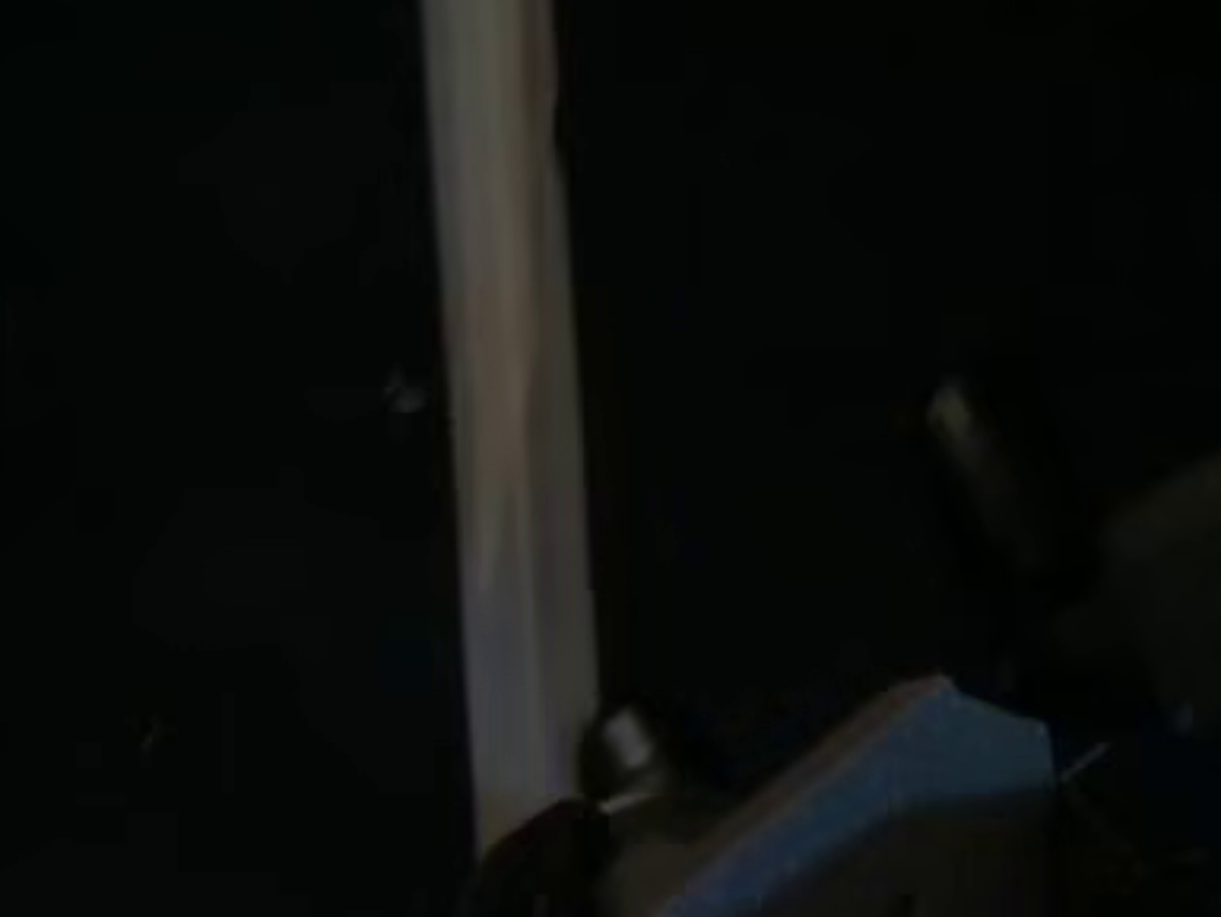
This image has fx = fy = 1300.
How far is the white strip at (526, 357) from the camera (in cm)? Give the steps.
Physical span: about 6.0 cm
Opposite edges: (448, 363), (571, 355)
Apparent span = sqrt((571 - 448)^2 + (363 - 355)^2) = 123 px
Depth = focal length * physical span / apparent span = 1300 * 6.0 / 123 = 63.4 cm
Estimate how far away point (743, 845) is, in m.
0.094
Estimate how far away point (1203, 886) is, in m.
0.088
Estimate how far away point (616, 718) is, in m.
0.639
